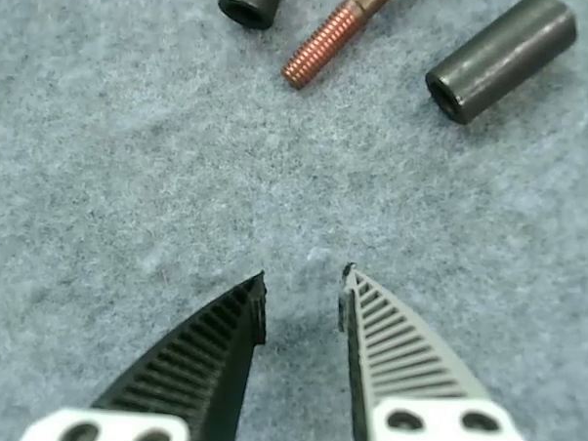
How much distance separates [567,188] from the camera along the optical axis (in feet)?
0.400

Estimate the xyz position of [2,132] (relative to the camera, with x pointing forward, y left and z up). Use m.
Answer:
(0.168, 0.112, 0.034)

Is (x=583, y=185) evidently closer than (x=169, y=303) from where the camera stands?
Yes

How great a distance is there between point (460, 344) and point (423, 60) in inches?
3.31

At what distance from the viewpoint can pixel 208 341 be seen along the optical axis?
101 millimetres

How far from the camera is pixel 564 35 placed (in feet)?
0.374

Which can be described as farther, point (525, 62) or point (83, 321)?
point (83, 321)

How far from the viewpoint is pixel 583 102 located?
0.401ft

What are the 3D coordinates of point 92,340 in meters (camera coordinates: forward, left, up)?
(0.154, 0.071, -0.042)

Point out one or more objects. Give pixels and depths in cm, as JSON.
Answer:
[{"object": "sleeve", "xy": [500, 55], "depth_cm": 11.5}]

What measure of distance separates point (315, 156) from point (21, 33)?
5.03 inches

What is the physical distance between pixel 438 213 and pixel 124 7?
131 millimetres

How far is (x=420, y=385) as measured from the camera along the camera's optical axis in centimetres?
8.5

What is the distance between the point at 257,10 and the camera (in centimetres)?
13.3

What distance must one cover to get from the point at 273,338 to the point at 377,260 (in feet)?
0.133

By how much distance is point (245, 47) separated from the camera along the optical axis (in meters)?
0.147

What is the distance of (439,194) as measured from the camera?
130 mm

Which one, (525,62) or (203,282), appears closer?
(525,62)
